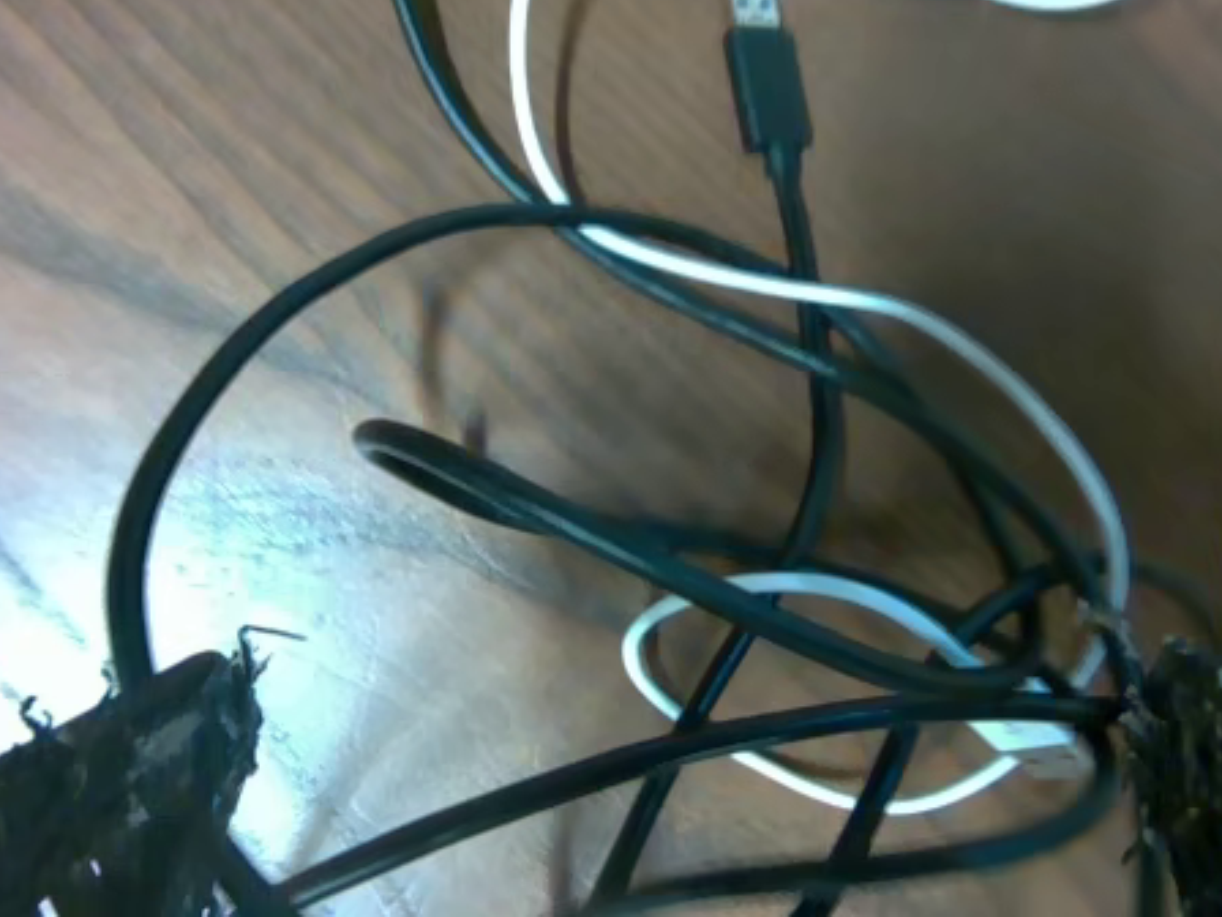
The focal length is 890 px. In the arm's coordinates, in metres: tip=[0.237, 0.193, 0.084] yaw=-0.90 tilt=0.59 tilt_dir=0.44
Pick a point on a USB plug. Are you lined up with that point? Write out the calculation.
USB plug: pixel (765, 94)
Where the gripper would land: (610, 651)
Gap right in the picture ~ 0.031 m
Gap up in the picture ~ 0.121 m
Picture right, in the arm's axes = (cos(yaw), sin(yaw)) = (cos(-0.90), sin(-0.90)) = (0.622, -0.783)
Picture up, in the arm's axes = (-sin(yaw), cos(yaw)) = (0.783, 0.622)
Move = gap right * picture right + gap up * picture up = 0.031 * (0.622, -0.783) + 0.121 * (0.783, 0.622) = (0.114, 0.051) m
New position = tip + move = (0.237, 0.193) + (0.114, 0.051) = (0.351, 0.244) m
Length of the move = sqrt(0.114**2 + 0.051**2) = 0.125 m
Lined up (within 0.02 m)? 0.125 >= 0.02, so no
